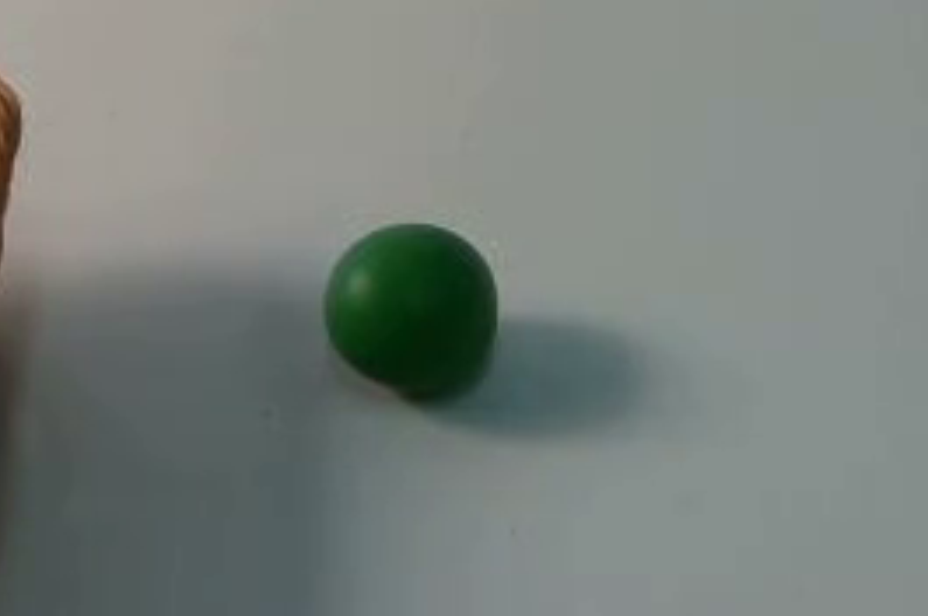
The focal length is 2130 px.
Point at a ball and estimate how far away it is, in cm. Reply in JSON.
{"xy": [407, 306], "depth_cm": 53.3}
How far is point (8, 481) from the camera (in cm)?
54.9
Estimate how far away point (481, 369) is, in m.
0.561
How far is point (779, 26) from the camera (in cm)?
65.4
